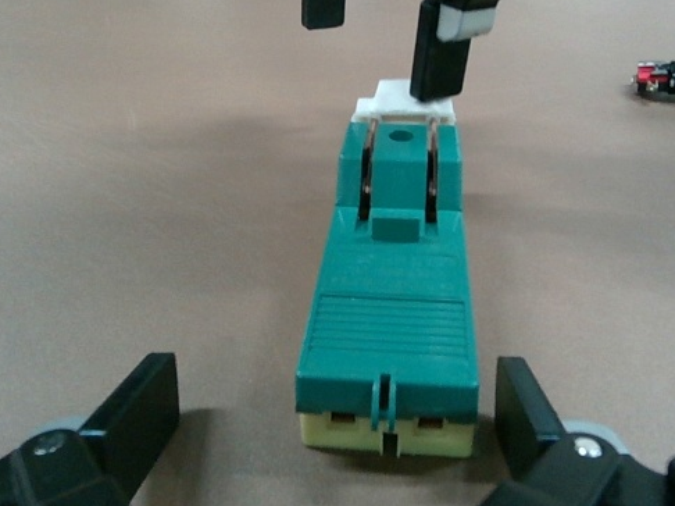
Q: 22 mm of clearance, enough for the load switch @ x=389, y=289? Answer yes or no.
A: No
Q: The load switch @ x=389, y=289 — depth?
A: 144 mm
